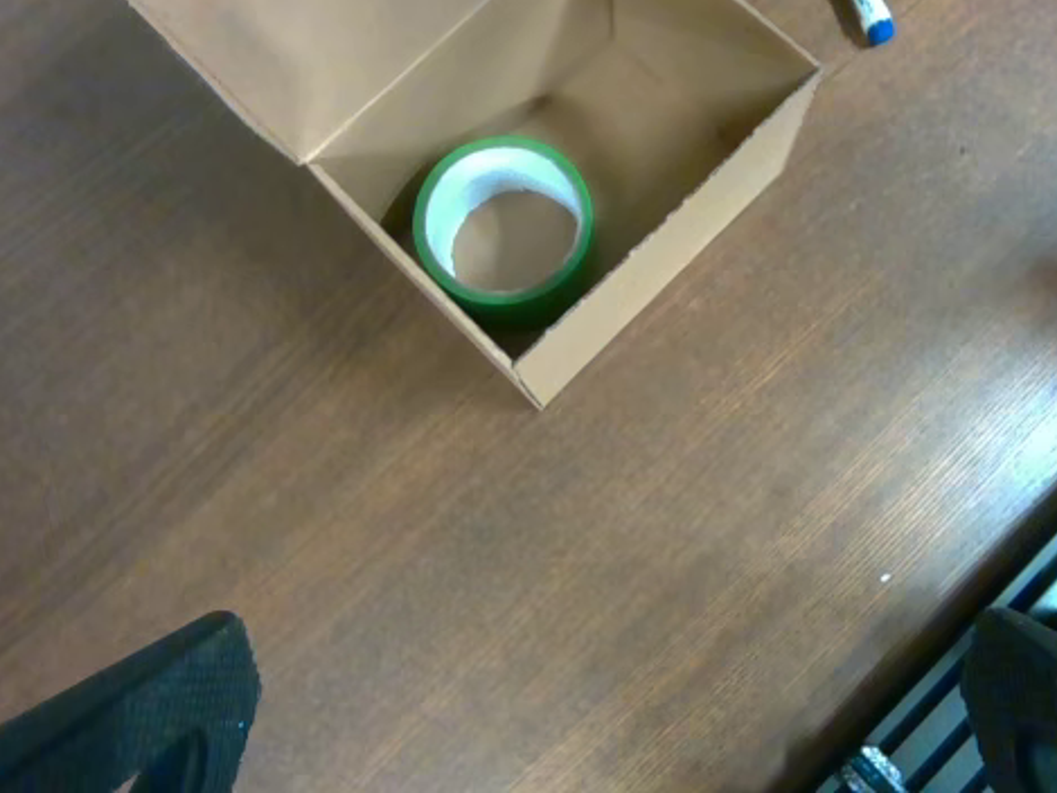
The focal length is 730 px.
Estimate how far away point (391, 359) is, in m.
0.40
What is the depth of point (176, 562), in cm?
38.5
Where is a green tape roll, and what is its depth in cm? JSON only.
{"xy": [499, 165], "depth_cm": 38.5}
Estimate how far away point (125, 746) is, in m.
0.07
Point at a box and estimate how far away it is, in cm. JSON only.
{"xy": [375, 73], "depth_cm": 32.8}
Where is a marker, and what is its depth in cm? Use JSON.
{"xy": [875, 16], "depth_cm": 41.7}
